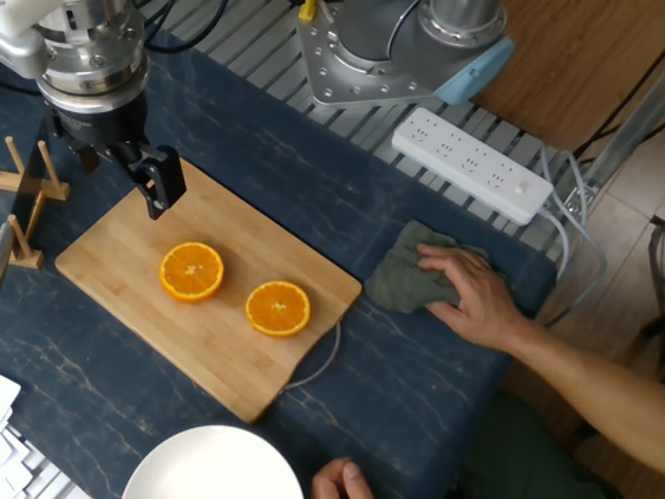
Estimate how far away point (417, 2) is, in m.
0.890
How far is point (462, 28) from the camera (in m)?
0.812
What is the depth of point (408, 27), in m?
0.892
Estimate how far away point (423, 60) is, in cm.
88.5
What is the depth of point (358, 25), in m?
0.951
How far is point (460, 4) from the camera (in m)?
0.783
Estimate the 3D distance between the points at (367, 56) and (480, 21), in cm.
21.3
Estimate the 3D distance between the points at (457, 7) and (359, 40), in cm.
20.3
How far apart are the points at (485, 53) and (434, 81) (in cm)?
7.7
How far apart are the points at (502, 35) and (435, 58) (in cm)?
8.7
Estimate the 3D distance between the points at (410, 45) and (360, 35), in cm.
9.3
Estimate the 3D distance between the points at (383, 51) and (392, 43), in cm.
3.1
